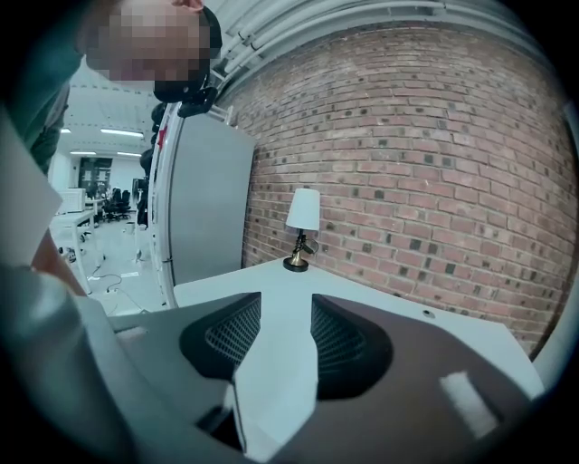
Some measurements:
Q1. What depth does the camera see the spot at 192,131 at? I need it in millimeters.
A1. Roughly 534 mm.

Q2. Checking: how far is the spot at 229,188 from my camera right now? I need it in millimeters.
A2. Roughly 802 mm.

Q3. the depth at the spot at 346,115? I need it in millimeters.
A3. Roughly 538 mm.

Q4. Is the spot at 213,223 more than 1000 mm from where the picture was taken?
A4. No.

Q5. Find the real distance, not the image one, between the spot at 192,131 and the spot at 346,115. I need it in millimeters.
A5. Roughly 788 mm.

